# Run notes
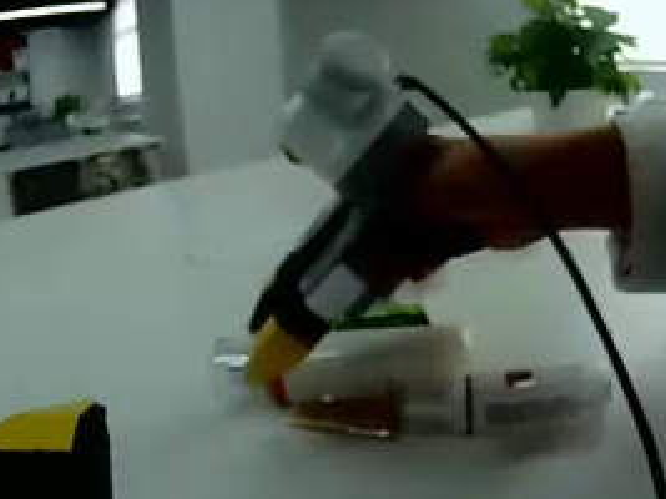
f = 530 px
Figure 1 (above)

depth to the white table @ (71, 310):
52 cm
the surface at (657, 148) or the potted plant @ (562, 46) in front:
The surface at (657, 148)
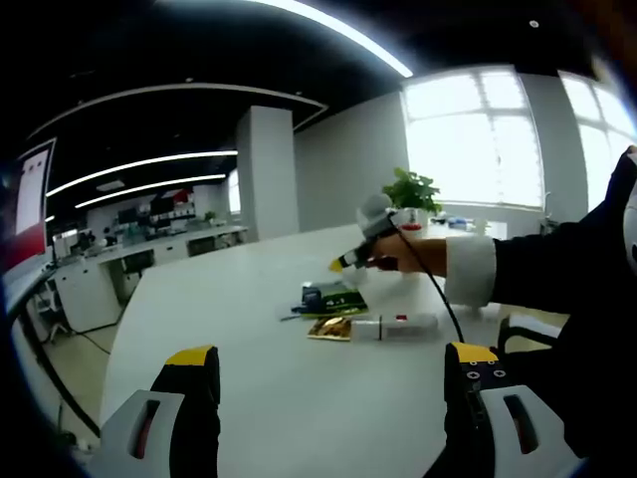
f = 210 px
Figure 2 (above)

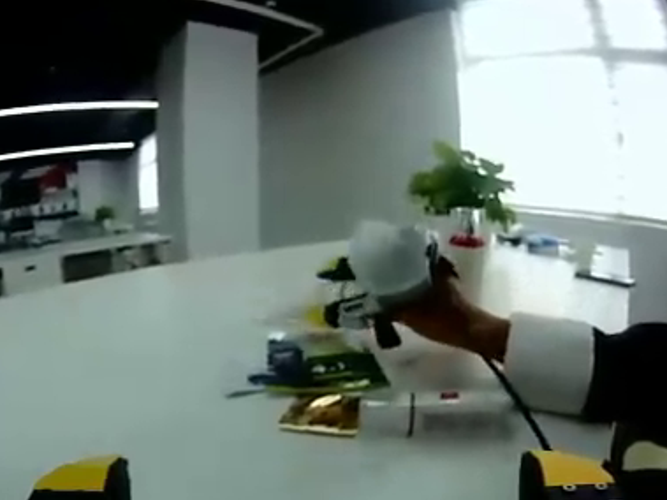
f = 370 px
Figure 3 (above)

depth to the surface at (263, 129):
414 cm
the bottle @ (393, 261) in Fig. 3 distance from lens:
32 cm
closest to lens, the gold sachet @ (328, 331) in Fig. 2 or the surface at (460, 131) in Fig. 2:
The gold sachet @ (328, 331) in Fig. 2
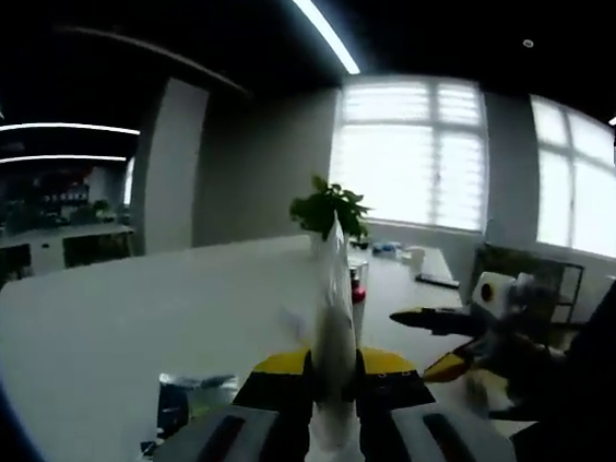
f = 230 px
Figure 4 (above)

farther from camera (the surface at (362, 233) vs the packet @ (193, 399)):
The surface at (362, 233)
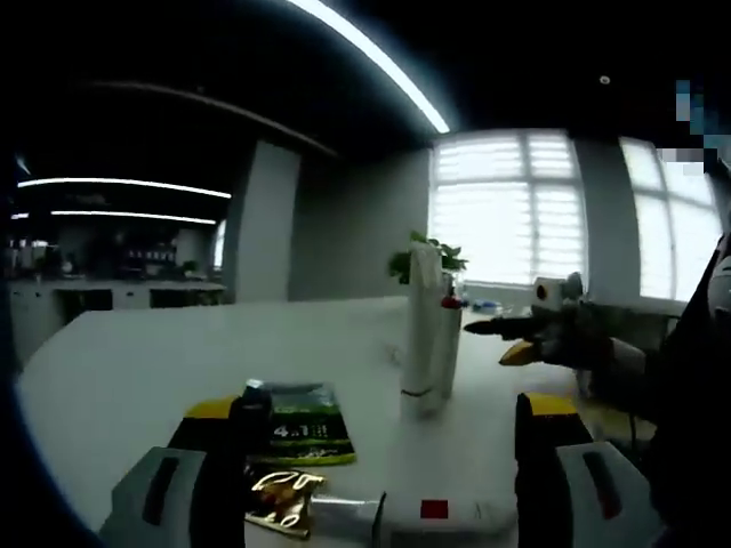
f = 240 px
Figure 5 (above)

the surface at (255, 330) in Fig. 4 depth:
40 cm
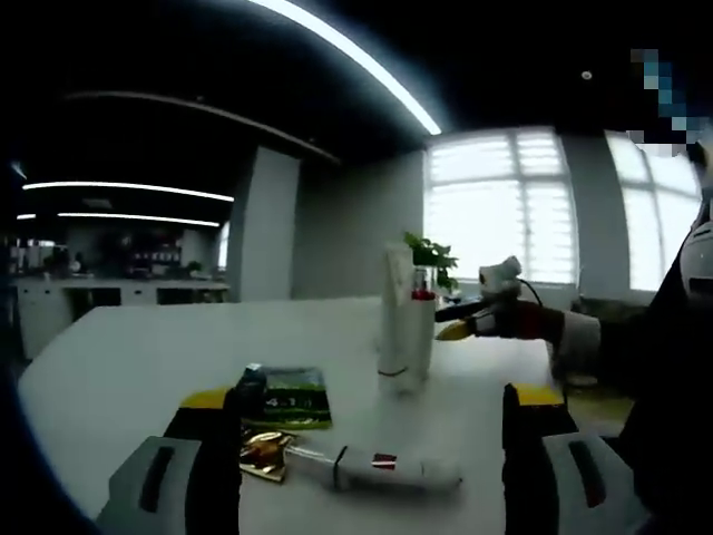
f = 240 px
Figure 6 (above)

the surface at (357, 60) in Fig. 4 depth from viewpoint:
216 cm
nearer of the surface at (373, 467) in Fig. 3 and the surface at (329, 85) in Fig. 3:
The surface at (373, 467) in Fig. 3
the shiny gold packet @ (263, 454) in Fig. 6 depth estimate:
14 cm
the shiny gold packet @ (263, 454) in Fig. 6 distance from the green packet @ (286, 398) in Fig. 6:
10 cm
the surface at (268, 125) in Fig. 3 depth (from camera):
406 cm
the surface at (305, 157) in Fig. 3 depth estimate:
371 cm
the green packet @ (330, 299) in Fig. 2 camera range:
40 cm
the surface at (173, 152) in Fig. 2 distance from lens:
341 cm
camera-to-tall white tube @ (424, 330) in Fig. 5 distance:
24 cm
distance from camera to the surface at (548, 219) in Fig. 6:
183 cm
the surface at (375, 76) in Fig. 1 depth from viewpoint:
25 cm
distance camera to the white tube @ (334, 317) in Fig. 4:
9 cm
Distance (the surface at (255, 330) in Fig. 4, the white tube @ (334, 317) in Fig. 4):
36 cm
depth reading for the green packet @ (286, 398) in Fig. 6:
24 cm
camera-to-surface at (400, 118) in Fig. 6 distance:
257 cm
